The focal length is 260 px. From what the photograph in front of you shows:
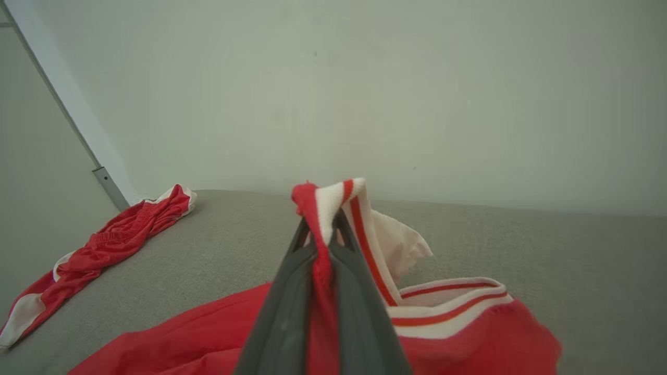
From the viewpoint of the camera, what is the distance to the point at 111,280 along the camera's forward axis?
0.358m

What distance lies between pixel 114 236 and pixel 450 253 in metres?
0.494

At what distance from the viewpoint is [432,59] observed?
0.423m

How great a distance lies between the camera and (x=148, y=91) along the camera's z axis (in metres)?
0.728

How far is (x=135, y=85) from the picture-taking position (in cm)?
73.8

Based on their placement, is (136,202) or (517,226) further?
(136,202)

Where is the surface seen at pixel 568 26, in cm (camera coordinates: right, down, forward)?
(32.6, -22.4, 33.6)

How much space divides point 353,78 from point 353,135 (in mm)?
114

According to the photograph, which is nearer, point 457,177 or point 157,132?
point 457,177

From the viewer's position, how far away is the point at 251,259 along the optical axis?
1.088 ft

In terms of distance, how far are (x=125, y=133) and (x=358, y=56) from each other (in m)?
0.865

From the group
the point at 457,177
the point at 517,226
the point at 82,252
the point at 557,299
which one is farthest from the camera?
the point at 457,177

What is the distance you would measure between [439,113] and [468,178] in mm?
141

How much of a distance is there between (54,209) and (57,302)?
2.427 ft

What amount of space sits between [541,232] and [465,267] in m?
0.109

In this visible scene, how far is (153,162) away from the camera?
0.880 meters

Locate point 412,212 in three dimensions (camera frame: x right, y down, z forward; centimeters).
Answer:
(11.4, 3.6, 36.6)

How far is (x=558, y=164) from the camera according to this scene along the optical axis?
423 mm

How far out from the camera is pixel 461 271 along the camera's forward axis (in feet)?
0.840

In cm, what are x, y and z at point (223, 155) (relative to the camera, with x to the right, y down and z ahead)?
(-31.6, -8.9, 73.3)

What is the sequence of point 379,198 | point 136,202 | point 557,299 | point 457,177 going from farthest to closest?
1. point 136,202
2. point 379,198
3. point 457,177
4. point 557,299

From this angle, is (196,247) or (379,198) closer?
(196,247)

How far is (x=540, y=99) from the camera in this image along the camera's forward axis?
1.281 ft
